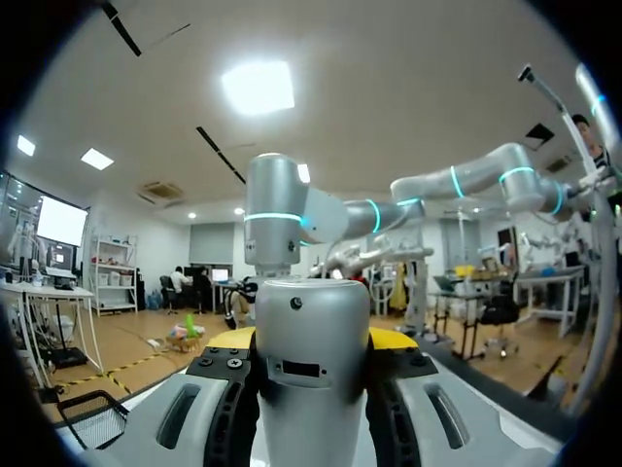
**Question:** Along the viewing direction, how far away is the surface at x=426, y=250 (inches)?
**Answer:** 72

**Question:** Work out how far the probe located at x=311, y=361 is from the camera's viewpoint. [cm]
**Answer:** 7

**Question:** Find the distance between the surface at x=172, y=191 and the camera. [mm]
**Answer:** 3353

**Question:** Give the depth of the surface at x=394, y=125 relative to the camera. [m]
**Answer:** 2.05

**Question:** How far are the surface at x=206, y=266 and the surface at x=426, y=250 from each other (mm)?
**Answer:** 4948

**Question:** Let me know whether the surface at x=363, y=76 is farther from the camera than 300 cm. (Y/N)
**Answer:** N

